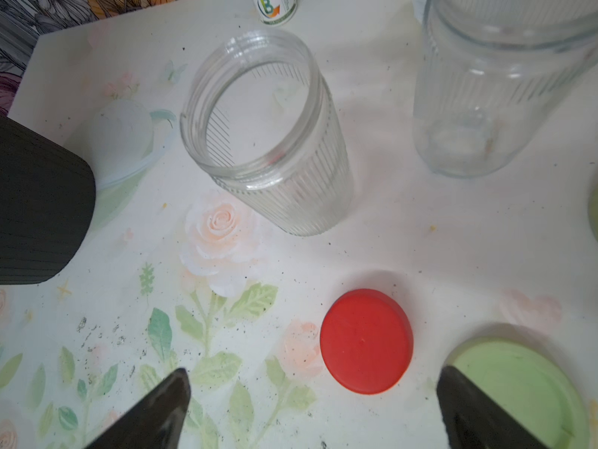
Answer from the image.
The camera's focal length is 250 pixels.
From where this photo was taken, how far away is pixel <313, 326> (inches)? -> Around 8.7 inches.
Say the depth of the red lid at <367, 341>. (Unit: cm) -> Around 17.9 centimeters.
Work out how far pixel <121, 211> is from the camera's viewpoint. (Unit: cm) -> Around 34.2 centimeters.
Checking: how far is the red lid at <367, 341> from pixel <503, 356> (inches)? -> Around 3.5 inches.
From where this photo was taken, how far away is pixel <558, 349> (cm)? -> Around 15.8 centimeters.
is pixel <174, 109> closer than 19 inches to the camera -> Yes.
